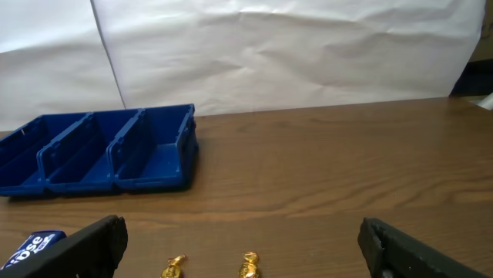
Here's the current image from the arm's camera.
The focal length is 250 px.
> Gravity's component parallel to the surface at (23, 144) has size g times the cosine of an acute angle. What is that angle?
4°.
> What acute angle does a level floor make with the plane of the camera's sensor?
61°.
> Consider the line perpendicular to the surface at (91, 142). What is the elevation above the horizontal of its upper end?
1°.
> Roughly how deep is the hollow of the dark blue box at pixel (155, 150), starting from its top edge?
7.9 centimeters.
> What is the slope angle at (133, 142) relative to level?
89°.
